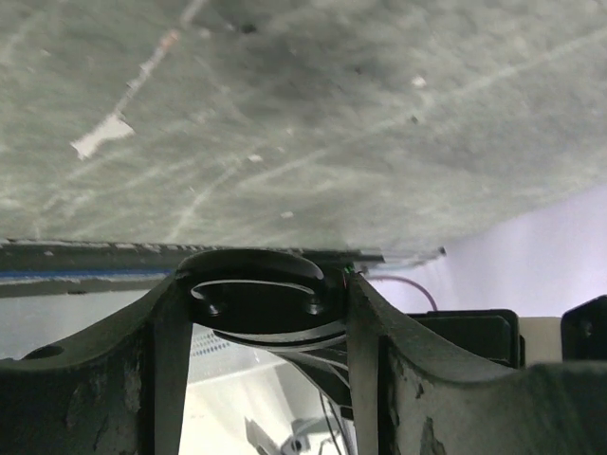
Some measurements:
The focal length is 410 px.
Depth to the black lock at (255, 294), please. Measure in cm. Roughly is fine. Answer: Approx. 14 cm.
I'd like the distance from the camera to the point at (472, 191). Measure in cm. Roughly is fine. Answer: Approx. 42 cm.
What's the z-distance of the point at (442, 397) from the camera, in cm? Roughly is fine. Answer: Approx. 5 cm.
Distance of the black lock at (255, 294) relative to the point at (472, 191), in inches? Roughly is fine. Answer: Approx. 13 in.
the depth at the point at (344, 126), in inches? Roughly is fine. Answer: Approx. 9 in.
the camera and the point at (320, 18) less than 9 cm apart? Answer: No.
